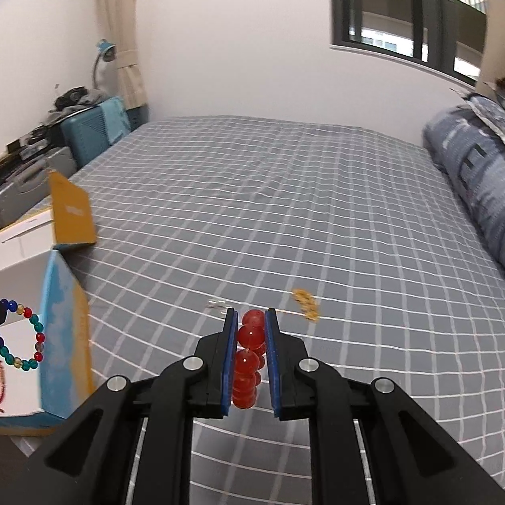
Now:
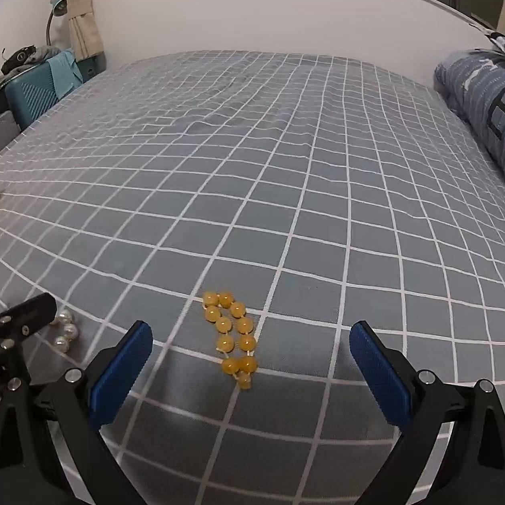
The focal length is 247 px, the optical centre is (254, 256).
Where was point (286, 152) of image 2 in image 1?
[317, 219]
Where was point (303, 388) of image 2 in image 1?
[338, 323]
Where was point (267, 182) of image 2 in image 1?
[310, 239]
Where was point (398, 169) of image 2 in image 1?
[383, 225]
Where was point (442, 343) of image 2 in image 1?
[400, 311]
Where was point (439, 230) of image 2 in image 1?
[404, 261]
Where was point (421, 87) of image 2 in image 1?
[411, 147]
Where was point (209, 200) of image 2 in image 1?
[283, 248]
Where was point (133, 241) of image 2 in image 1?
[248, 268]
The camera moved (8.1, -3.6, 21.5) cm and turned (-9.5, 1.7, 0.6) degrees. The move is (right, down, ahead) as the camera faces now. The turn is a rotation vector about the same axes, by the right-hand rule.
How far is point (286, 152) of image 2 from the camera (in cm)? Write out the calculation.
Same point in image 1: (317, 219)
Lens distortion: too large to triangulate
Depth: about 29.8 cm
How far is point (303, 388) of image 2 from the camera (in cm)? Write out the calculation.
Same point in image 1: (338, 323)
Lens distortion: too large to triangulate
Depth: about 12.2 cm
